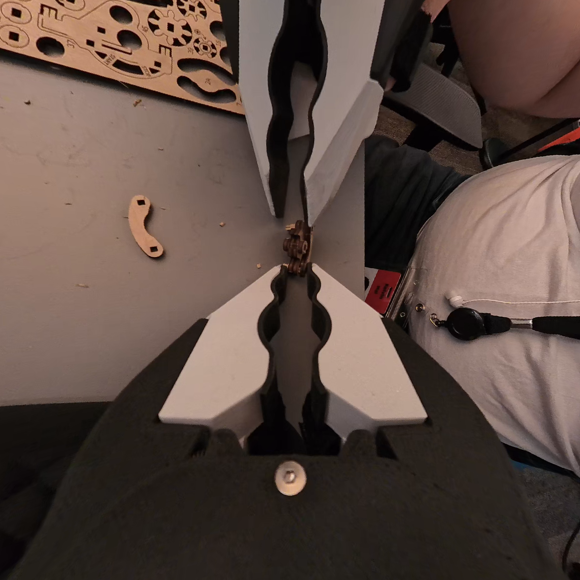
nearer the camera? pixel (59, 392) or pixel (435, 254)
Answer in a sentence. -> When pixel (59, 392) and pixel (435, 254) are compared by distance to the camera, the closer is pixel (59, 392).
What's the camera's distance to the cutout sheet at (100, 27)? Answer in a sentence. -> The camera sees the cutout sheet at (100, 27) at a depth of 13.8 centimetres.
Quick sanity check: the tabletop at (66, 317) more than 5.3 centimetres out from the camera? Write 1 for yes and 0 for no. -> 1
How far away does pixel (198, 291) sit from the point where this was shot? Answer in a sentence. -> Relative to the camera, pixel (198, 291) sits at a depth of 13.9 centimetres.
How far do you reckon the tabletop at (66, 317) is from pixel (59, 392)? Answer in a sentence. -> Pixel (59, 392) lies at a distance from the tabletop at (66, 317) of about 3.1 centimetres.
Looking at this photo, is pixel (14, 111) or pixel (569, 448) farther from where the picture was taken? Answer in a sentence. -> Ranking pixel (14, 111) and pixel (569, 448) by depth, the farther comes out as pixel (569, 448).
